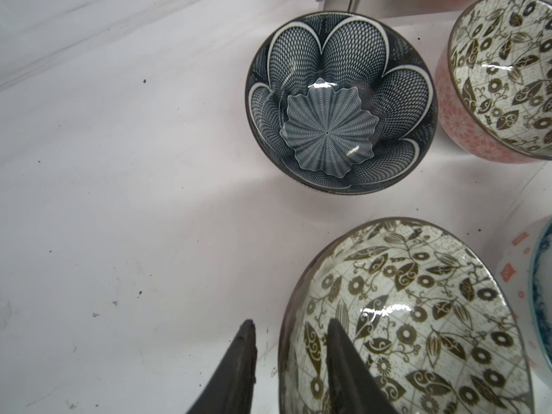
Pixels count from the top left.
The surface at x=521, y=393 sits 10.1 cm from the camera.
Along the viewing axis, the surface at x=312, y=41 lies beyond the surface at x=531, y=256 by 3.7 cm.
The surface at x=190, y=32 appears at a camera distance of 21.1 cm.
